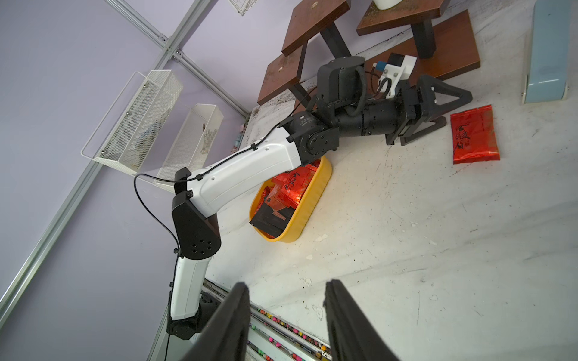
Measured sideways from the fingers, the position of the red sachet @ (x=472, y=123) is 311 millimetres right.
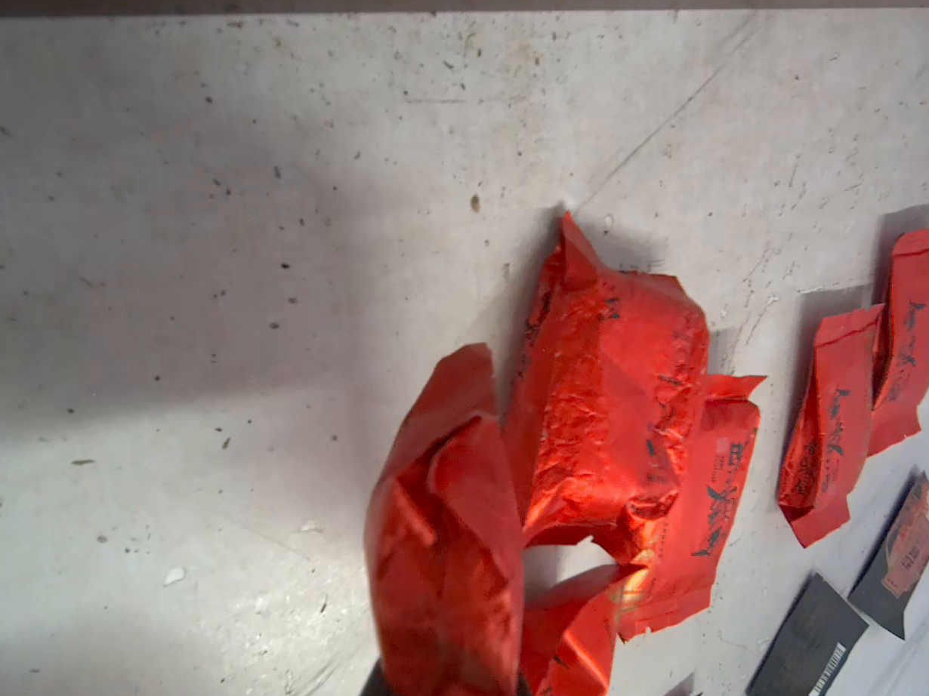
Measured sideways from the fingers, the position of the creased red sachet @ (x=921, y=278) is 229 millimetres right.
